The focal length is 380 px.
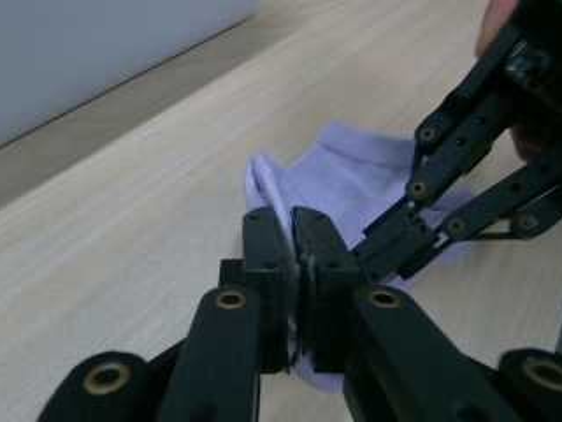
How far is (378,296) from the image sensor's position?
0.073 metres

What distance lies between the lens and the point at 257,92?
0.793ft

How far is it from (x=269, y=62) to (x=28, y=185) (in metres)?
0.169

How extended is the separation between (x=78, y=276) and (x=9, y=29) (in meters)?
0.099

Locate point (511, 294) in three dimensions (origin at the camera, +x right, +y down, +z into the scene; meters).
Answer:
(0.118, 0.043, 0.204)

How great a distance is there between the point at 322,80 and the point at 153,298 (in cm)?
18.6

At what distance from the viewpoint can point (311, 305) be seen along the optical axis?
7.9 centimetres

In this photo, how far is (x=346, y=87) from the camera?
0.268 metres

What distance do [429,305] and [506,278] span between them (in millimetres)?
53

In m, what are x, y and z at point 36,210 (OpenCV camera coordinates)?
(-0.109, 0.000, 0.161)

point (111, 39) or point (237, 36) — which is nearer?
point (111, 39)

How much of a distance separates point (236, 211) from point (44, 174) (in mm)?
93

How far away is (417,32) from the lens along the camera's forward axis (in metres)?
0.336

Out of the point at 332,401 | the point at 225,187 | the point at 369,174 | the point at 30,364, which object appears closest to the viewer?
the point at 30,364

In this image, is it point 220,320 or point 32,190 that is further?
point 32,190

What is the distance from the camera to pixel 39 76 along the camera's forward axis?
16.0 centimetres

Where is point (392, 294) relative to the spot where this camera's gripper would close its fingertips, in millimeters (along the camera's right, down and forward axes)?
(20, 8, -41)

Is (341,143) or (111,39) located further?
(341,143)

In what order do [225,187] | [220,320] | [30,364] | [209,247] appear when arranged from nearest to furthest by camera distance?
[220,320] < [30,364] < [209,247] < [225,187]

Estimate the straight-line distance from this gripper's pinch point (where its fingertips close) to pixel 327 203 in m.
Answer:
0.093

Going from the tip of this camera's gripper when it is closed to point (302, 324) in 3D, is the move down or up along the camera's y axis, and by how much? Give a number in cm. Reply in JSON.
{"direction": "down", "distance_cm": 1.7}

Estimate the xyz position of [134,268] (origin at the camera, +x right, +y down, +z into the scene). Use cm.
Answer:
(-6.3, 2.5, 15.9)

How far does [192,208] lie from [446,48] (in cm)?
27.3

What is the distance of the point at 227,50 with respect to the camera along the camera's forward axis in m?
0.257

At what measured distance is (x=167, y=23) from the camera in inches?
8.09

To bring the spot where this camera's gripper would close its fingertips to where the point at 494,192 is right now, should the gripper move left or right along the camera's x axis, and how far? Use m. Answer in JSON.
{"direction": "right", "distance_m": 0.076}

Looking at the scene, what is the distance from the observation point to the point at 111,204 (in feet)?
0.566
